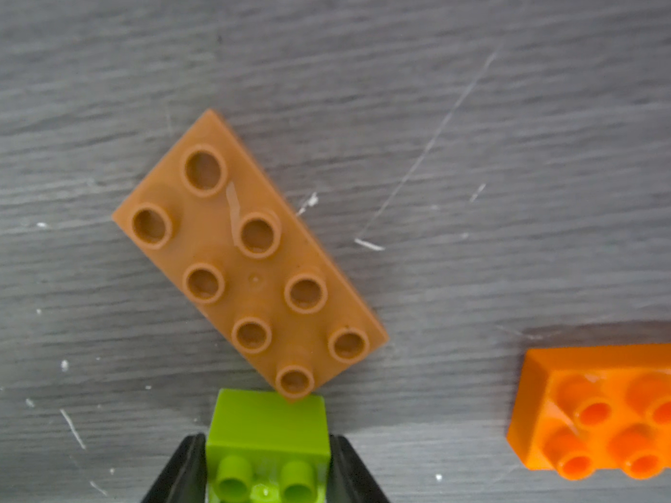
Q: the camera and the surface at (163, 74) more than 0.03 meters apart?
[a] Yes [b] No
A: a
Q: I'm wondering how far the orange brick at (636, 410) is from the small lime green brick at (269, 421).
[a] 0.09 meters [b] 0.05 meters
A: a
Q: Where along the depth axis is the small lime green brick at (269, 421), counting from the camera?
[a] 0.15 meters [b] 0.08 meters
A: b
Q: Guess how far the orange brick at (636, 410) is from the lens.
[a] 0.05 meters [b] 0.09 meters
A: b
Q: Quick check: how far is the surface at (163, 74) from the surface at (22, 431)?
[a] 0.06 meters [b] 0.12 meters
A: b
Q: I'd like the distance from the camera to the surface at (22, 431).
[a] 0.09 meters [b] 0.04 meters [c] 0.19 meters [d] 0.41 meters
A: a
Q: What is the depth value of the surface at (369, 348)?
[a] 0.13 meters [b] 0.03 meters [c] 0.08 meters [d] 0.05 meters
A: c
